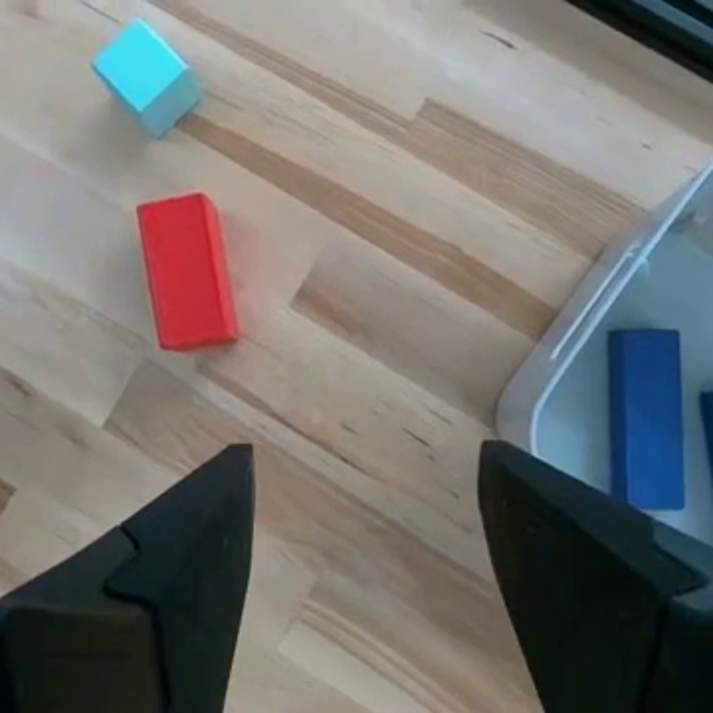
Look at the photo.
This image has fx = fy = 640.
> Should the camera swing left or right to bring the teal block at (x=147, y=74) toward the centre of the view?
left
> To put the teal block at (x=147, y=74) dead centre, is aiming the camera a bit more to the right the correct fix?
no
